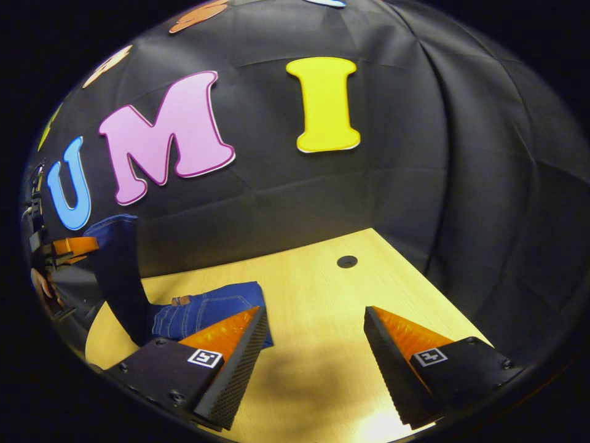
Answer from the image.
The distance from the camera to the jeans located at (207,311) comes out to 0.38 metres.
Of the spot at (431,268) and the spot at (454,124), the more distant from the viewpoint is the spot at (431,268).
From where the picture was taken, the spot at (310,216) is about 0.56 metres away.
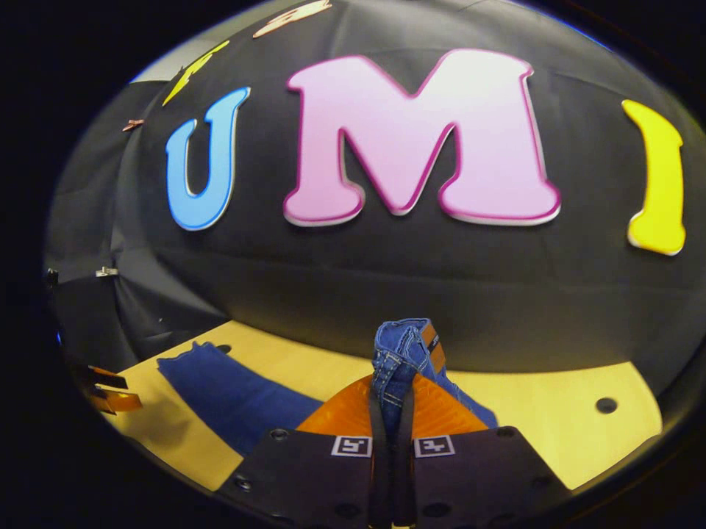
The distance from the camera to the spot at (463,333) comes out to 0.34 metres.
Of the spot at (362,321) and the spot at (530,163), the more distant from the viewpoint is the spot at (362,321).
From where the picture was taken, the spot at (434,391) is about 0.10 metres away.
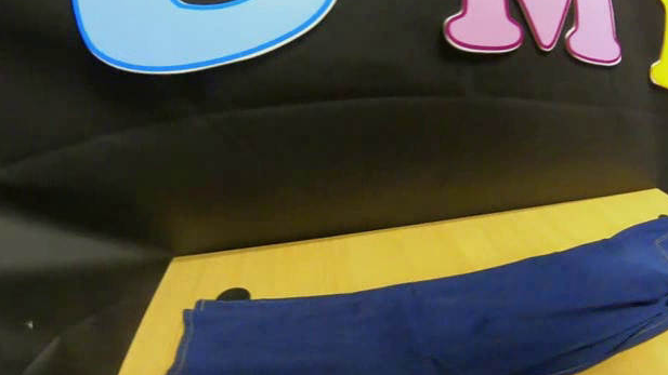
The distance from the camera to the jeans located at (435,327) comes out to 0.37 metres.
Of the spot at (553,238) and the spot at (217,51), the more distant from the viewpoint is the spot at (553,238).
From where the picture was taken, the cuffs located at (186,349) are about 0.36 metres away.
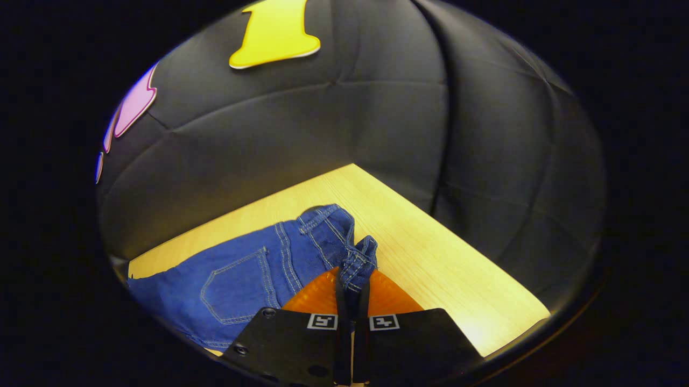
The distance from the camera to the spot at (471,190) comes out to 0.37 metres.
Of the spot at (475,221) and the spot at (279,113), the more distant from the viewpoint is the spot at (475,221).
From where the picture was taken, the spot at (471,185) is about 0.37 metres away.
